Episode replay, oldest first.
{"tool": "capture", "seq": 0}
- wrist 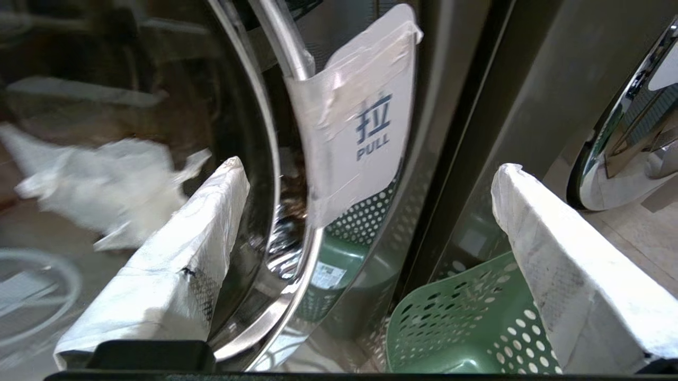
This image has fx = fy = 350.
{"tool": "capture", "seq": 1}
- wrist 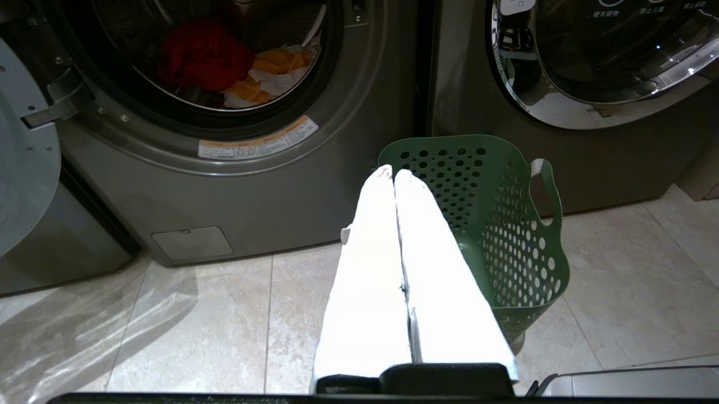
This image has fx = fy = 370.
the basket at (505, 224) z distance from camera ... 75 cm
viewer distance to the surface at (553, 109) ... 69 cm
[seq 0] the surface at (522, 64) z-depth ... 23 cm
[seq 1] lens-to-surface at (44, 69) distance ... 55 cm
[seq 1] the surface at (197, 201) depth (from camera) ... 77 cm
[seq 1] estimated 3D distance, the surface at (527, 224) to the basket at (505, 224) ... 11 cm
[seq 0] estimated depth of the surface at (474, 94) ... 25 cm
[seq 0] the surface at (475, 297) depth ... 50 cm
